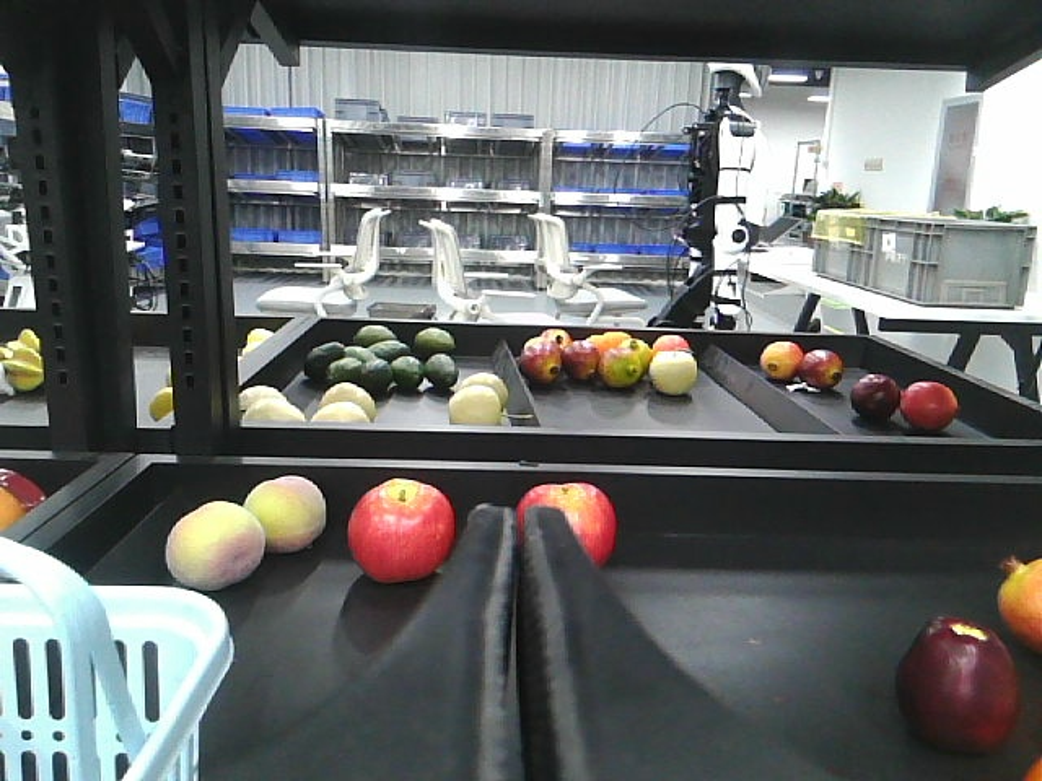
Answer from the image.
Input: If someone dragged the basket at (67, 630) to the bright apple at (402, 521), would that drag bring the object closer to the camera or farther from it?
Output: farther
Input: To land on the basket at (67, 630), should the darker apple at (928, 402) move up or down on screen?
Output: down
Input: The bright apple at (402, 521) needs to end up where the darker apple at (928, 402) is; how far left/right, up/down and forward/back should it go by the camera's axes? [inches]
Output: right 28.0; up 3.3; forward 19.3
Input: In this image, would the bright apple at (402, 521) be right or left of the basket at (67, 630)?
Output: right
